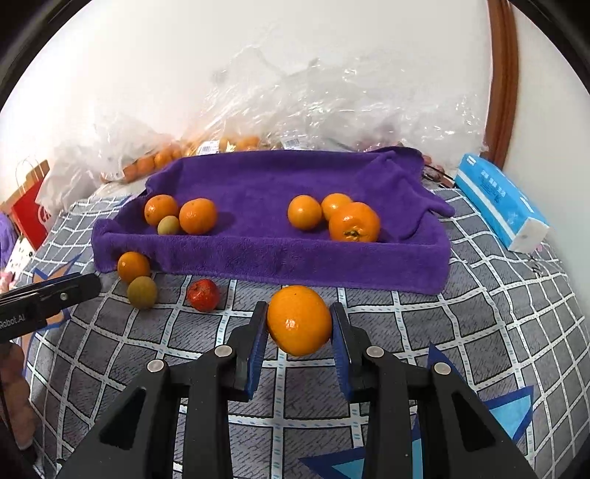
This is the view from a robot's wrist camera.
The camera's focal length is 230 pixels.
<question>how far apart the surface at (463, 205) and the surface at (363, 98)
[inches]</question>
<answer>Close to 8.6in.</answer>
<question>Which is farther from the spot the photo was taken from, the surface at (262, 65) or the surface at (463, 205)?</question>
<answer>The surface at (262, 65), it's more distant.</answer>
<question>how much deeper in the frame is the surface at (363, 98) than the surface at (289, 289)
[inches]</question>
<answer>The surface at (363, 98) is 7.0in farther back.</answer>
<question>What distance is the surface at (192, 110) from the camera at, in inches?</question>
<answer>About 15.5in.</answer>
<question>The surface at (275, 244) — depth, in inches?</question>
<answer>Its depth is about 6.1in.</answer>
<question>From the viewpoint of this shot, is the surface at (299, 122) under 6in away? True or false?</question>
<answer>false</answer>
<question>How far do you reckon the surface at (275, 244) is from the surface at (262, 65), in inches?</question>
<answer>About 13.1in.</answer>
